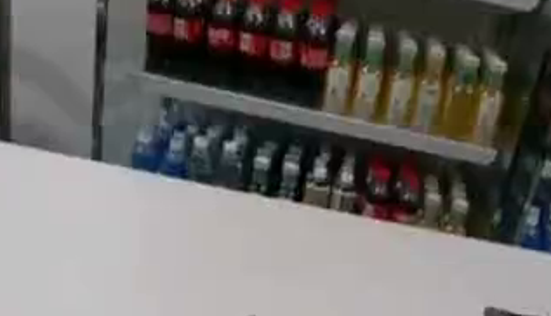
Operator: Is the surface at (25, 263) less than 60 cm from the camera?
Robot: yep
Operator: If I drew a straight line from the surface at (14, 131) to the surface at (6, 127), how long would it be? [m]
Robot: approximately 0.041 m
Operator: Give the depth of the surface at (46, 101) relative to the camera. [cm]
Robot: approximately 215.6 cm
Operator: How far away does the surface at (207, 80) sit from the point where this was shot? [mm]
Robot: approximately 1419 mm
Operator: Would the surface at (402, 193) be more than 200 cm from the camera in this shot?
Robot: nope
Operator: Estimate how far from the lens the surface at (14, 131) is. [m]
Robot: approximately 2.217 m
